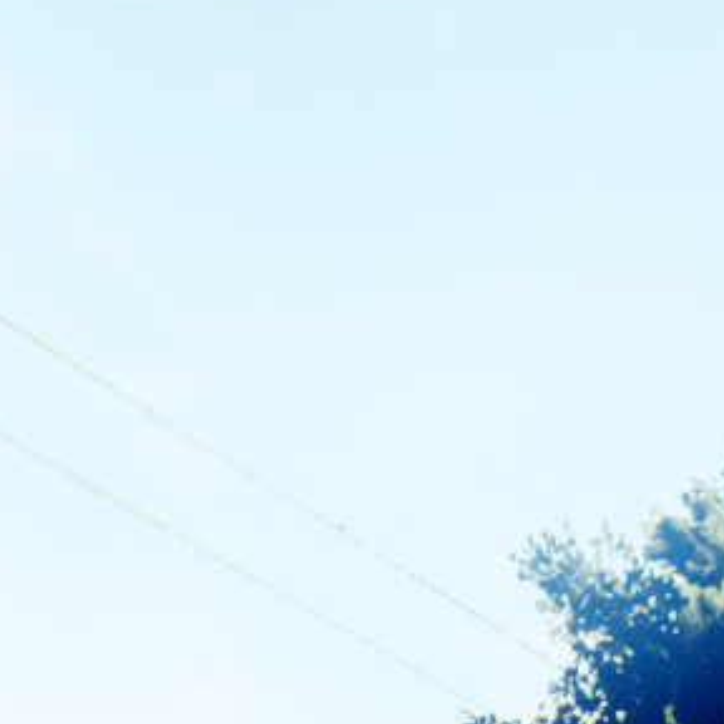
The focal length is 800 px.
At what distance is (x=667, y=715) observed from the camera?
7084 millimetres

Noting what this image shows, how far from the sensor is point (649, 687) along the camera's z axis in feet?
25.5

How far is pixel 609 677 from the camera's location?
8.98 m

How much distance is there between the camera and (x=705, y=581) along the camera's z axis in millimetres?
8685

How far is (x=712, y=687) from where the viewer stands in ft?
27.0
